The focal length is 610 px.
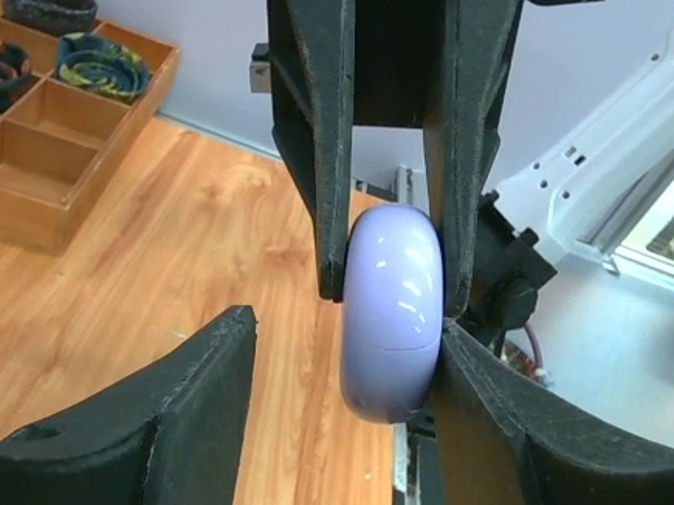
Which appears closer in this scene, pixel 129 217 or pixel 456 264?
pixel 456 264

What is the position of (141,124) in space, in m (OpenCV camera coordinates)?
(-0.205, -0.135, 0.636)

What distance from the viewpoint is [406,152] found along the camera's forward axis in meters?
0.790

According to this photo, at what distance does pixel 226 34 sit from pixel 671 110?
1.632 feet

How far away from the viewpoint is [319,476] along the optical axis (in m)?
0.415

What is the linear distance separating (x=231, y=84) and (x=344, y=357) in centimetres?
68.2

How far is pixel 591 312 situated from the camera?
0.699 meters

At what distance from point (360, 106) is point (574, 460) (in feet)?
0.476

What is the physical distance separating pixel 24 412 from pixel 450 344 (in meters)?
0.345

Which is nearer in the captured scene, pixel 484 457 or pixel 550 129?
pixel 484 457

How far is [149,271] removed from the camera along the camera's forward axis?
0.501 m

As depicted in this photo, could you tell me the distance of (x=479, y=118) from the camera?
13.2 centimetres

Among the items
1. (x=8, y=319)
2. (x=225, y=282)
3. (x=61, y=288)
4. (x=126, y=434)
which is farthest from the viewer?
(x=225, y=282)

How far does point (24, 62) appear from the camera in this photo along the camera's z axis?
0.544 m

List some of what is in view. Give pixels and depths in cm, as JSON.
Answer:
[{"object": "lavender oval plastic charging case", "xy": [392, 313], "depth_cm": 11.5}]

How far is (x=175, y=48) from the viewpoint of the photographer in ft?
2.337

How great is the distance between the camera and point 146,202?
1.855ft

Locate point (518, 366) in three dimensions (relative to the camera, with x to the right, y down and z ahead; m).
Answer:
(0.170, 0.107, 0.566)
